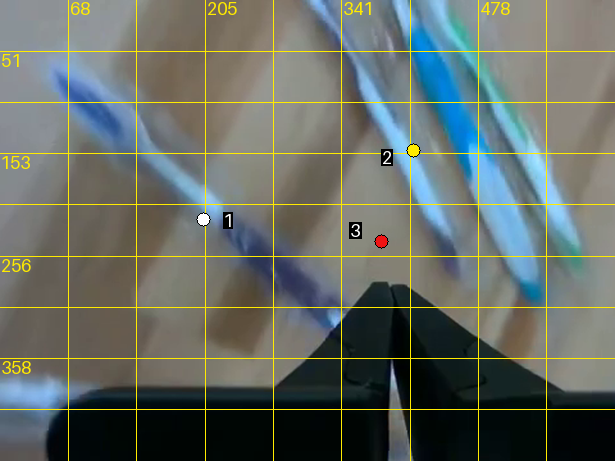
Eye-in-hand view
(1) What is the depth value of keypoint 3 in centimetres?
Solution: approx. 15.6 cm
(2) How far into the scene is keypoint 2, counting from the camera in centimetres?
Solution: approx. 16.0 cm
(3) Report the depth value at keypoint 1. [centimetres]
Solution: approx. 14.6 cm
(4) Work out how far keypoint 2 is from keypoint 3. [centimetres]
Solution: approx. 3.8 cm
